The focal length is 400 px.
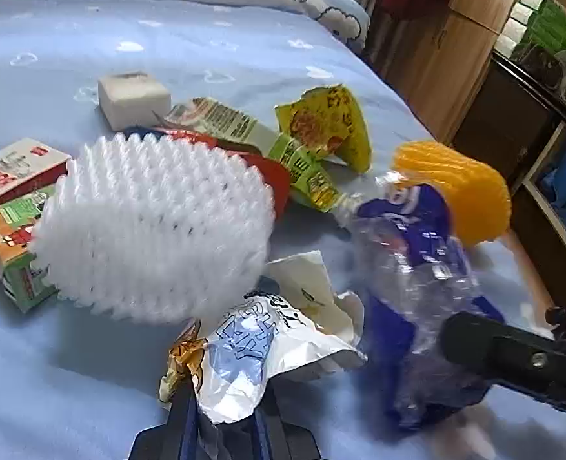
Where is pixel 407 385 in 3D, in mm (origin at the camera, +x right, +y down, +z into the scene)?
(46, 54, 137)

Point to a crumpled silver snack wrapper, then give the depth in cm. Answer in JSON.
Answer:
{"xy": [251, 356], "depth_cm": 11.7}

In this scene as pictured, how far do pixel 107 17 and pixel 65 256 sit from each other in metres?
0.559

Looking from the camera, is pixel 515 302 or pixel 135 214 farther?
pixel 515 302

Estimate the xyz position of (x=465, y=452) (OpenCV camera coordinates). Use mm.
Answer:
(81, 89, 145)

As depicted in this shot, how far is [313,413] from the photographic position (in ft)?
0.467

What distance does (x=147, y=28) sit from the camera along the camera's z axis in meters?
0.493

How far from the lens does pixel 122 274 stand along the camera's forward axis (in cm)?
11.3

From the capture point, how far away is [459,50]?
1489 mm

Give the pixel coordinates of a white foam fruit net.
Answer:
(154, 233)

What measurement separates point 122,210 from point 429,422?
0.140 m

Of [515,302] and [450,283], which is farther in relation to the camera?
[515,302]

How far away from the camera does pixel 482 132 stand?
139.0 cm

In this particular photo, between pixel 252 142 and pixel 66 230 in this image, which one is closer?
pixel 66 230

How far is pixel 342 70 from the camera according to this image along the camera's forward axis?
49.1 centimetres

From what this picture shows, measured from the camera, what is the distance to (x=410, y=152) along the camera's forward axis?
0.229 metres

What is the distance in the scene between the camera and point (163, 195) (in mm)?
115

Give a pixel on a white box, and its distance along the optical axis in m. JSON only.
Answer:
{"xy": [133, 95], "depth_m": 0.262}

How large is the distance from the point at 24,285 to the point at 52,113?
0.658 ft

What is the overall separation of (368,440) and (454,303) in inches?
2.37
